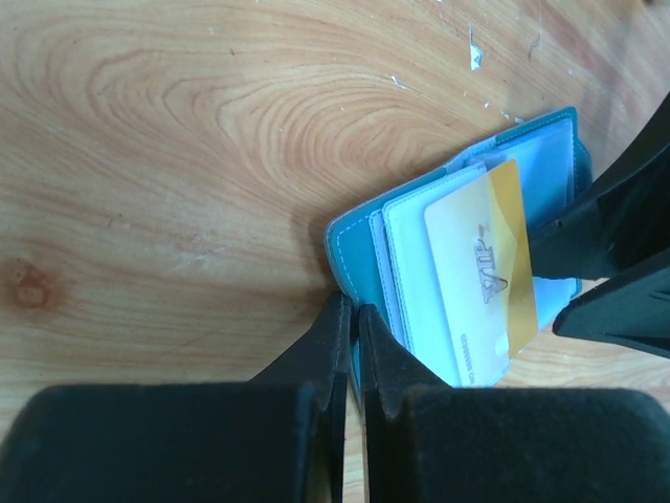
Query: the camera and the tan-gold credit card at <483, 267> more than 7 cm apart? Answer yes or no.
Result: Yes
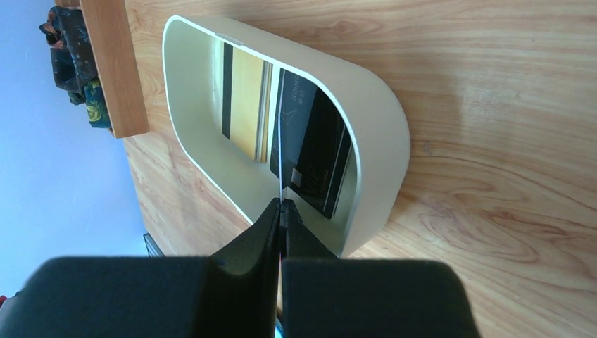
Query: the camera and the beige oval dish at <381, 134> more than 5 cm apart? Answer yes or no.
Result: Yes
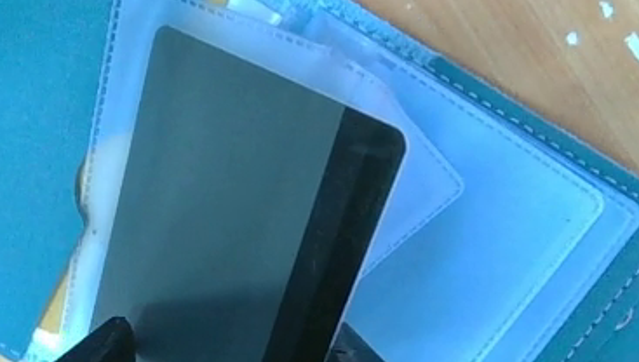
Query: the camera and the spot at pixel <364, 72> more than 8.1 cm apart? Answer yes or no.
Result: Yes
